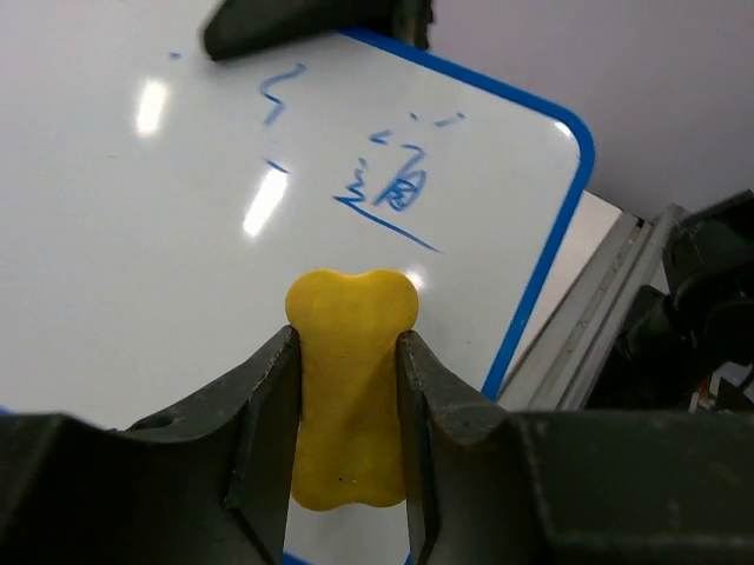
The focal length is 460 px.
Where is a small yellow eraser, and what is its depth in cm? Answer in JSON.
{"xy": [349, 318], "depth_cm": 13.5}
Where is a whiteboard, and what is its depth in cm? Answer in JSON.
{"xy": [177, 183], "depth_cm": 18.8}
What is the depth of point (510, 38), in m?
0.593
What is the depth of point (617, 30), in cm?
52.2
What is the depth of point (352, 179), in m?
0.185
